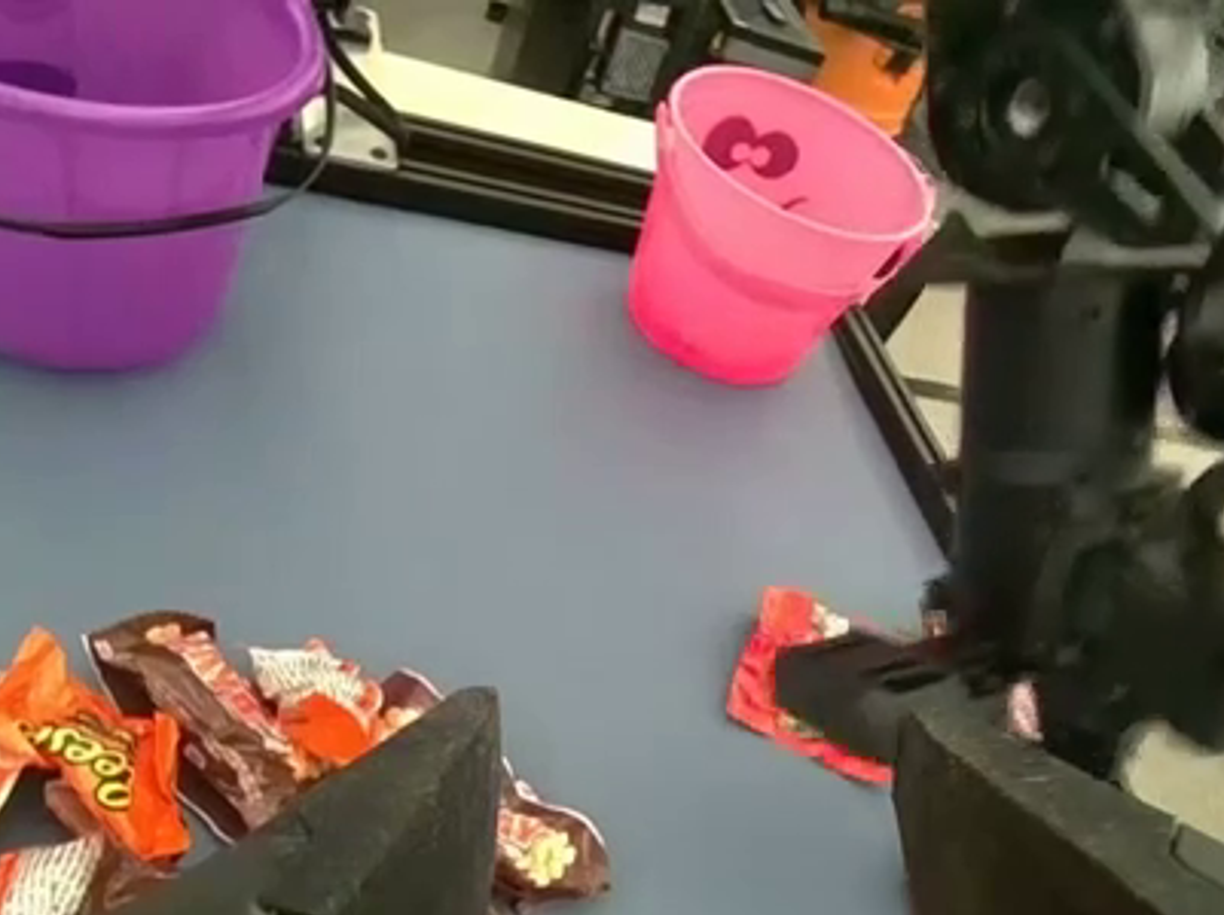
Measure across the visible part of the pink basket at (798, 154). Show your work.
Actual size ≈ 16.8 cm
Edge pixels: (759, 381), (808, 86)
Apparent size = √((808 − 759)² + (381 − 86)²) = 299 px
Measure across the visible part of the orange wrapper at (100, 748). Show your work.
Actual size ≈ 5.6 cm
Edge pixels: (2, 684), (175, 798)
Apparent size = √((175 − 2)² + (798 − 684)²) = 207 px
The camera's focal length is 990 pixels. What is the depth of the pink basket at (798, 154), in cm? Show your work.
Depth = focal length × actual size / apparent size = 990 × 16.8 / 299 = 55.6 cm
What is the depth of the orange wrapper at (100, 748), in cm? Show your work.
Depth = focal length × actual size / apparent size = 990 × 5.6 / 207 = 26.8 cm
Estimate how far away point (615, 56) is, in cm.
205.4
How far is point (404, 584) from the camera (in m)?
0.385
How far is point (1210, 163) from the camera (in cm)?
25.9
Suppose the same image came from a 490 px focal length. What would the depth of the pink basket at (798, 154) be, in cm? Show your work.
Depth = focal length × actual size / apparent size = 490 × 16.8 / 299 = 27.5 cm
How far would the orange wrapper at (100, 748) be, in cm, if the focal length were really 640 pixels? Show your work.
Depth = focal length × actual size / apparent size = 640 × 5.6 / 207 = 17.3 cm
